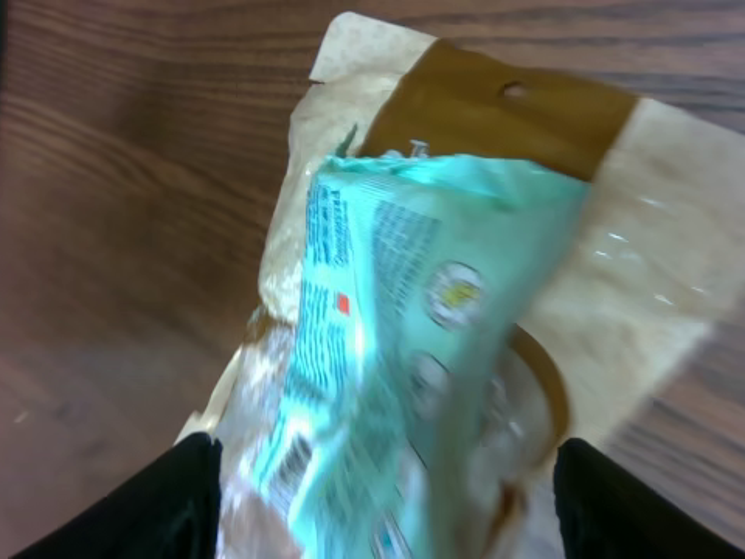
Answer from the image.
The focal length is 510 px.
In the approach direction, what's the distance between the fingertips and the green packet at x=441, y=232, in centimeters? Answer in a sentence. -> For the fingertips to be even with the green packet at x=441, y=232, the arm must advance 3.1cm.
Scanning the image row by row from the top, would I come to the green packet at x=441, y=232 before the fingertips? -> Yes.
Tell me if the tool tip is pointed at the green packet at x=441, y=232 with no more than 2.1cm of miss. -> No.
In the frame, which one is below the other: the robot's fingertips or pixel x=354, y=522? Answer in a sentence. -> In the frame, pixel x=354, y=522 is below the robot's fingertips.
